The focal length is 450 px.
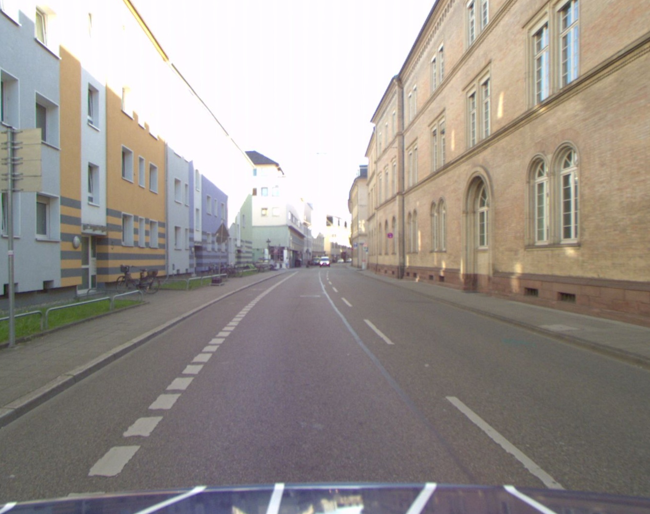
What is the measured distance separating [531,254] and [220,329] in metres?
9.88

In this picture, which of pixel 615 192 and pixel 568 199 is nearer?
pixel 615 192

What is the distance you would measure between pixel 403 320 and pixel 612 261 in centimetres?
484

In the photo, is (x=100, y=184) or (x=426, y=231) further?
(x=426, y=231)

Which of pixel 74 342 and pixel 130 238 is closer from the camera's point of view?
pixel 74 342

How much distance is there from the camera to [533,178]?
14.7 m

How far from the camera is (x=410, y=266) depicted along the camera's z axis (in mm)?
30255

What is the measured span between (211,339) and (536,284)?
32.8ft

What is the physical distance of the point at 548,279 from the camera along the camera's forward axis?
13621 millimetres

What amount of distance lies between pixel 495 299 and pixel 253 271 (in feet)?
84.6

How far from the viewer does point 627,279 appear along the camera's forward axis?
34.4ft

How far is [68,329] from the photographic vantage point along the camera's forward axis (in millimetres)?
8807

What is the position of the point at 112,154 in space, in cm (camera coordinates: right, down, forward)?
(-829, -396, 1650)

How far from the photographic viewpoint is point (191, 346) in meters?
8.32

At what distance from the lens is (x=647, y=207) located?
9.88 metres

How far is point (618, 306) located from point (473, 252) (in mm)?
9441

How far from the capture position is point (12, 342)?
23.9 ft

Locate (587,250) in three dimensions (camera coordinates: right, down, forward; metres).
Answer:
(6.40, -0.17, 11.84)

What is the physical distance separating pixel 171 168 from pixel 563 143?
18855 mm

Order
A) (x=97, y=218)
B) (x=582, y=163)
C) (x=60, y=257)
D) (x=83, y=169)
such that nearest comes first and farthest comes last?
(x=582, y=163) → (x=60, y=257) → (x=83, y=169) → (x=97, y=218)

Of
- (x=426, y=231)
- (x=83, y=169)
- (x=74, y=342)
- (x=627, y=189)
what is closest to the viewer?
(x=74, y=342)

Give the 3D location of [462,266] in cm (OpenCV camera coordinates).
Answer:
(587, 43, 2044)

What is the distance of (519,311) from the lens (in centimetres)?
1363
